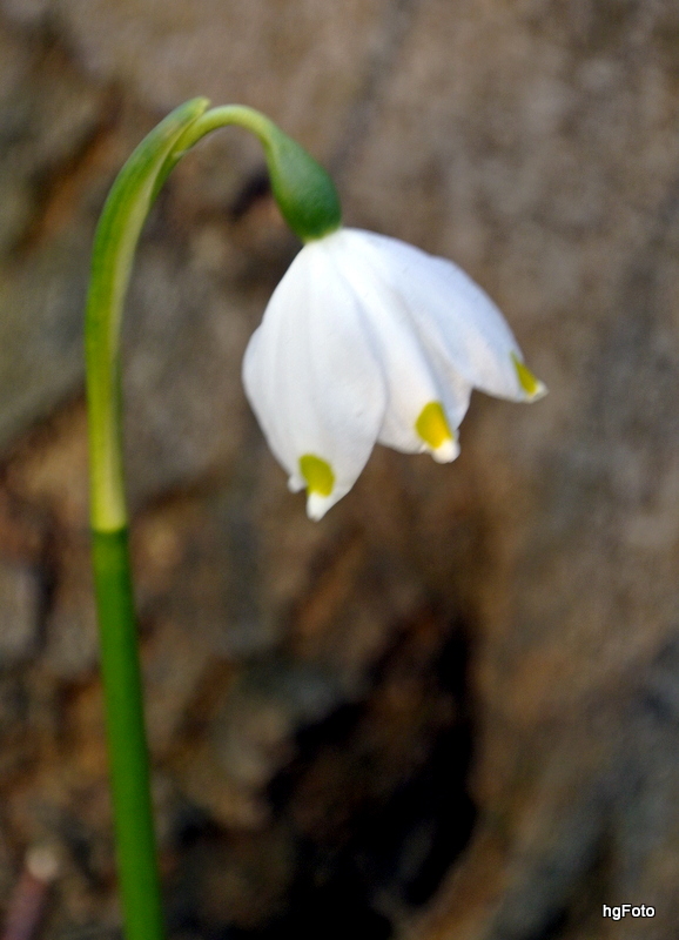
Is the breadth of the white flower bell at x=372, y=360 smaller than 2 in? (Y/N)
Y

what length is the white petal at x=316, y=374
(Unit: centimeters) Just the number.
2.1

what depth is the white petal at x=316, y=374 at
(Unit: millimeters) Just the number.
108

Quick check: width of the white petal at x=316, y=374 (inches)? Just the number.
0.4

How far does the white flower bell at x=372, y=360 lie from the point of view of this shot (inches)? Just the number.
4.2

